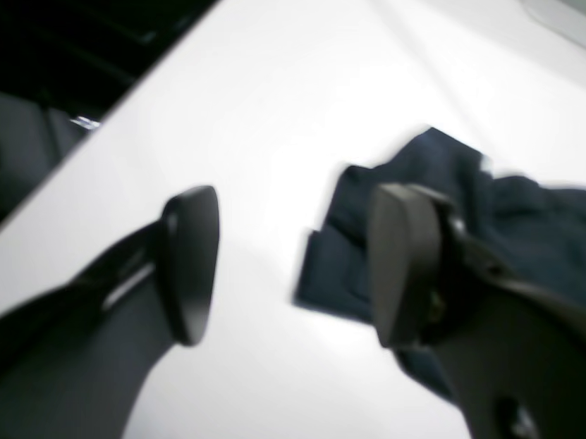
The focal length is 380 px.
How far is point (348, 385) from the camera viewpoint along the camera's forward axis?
9.28 inches

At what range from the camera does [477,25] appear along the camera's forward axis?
0.430m

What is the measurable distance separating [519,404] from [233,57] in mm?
344

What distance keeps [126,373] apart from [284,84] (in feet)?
0.997

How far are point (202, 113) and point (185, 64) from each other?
5.6cm

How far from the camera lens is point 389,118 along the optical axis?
34.5cm

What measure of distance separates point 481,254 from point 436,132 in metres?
0.282

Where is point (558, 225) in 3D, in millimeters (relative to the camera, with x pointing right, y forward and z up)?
(216, 307, -5)

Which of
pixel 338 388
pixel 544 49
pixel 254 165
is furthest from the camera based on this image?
pixel 544 49

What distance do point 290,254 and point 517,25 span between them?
0.404 meters

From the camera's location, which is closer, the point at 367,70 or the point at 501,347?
the point at 501,347

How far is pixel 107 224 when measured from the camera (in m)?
0.255

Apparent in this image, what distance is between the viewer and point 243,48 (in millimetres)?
354

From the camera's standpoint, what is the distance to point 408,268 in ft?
0.278

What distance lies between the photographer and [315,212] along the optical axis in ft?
0.945

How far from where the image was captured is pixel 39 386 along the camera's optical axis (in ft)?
0.181

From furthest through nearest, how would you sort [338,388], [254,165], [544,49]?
[544,49] > [254,165] > [338,388]

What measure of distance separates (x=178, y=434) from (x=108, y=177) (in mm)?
174

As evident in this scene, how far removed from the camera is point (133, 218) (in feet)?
0.855

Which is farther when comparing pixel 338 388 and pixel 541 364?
pixel 338 388

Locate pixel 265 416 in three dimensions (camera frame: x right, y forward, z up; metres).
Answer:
(-0.016, 0.219, -0.115)

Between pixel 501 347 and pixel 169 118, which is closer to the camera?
pixel 501 347

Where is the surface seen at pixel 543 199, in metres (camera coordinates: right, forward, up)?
(0.210, 0.317, 0.017)
